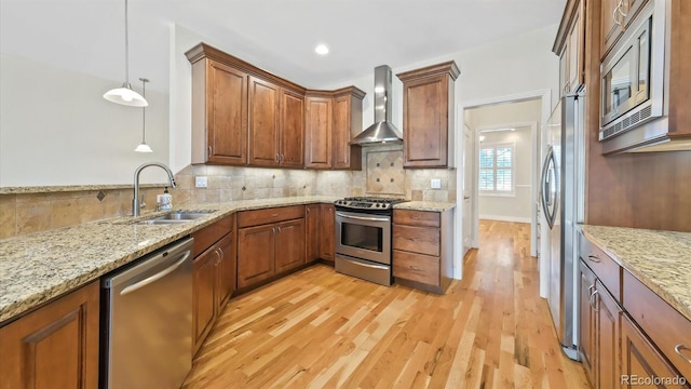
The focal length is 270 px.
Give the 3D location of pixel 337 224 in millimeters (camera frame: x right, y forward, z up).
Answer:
(-98, 3264, -361)

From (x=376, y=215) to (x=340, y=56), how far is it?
201cm

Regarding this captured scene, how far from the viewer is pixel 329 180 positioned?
4203 mm

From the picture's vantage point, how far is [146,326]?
3.70ft

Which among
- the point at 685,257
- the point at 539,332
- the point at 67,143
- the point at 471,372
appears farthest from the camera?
the point at 67,143

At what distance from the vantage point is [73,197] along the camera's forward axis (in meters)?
1.59

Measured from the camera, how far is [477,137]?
15.1ft

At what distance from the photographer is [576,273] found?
168cm

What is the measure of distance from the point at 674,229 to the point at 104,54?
5.41m

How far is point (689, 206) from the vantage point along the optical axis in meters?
1.44

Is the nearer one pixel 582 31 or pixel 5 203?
pixel 5 203

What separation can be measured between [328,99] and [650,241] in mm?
3373

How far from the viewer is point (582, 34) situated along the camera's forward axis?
1.76 metres

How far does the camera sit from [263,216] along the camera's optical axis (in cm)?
280

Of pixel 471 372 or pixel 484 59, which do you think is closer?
pixel 471 372

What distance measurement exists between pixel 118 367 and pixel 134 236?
58cm

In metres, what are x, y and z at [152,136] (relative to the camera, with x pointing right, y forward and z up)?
(-3.27, 4.55, 0.98)

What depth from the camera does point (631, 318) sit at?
97 centimetres

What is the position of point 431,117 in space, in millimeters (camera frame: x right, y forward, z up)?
(974, 3045, 876)

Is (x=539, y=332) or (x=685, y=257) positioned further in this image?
(x=539, y=332)

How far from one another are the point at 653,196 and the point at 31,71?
606cm

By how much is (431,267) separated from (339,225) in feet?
3.72

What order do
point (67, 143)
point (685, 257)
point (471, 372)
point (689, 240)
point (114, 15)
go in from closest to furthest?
point (685, 257) → point (689, 240) → point (471, 372) → point (114, 15) → point (67, 143)
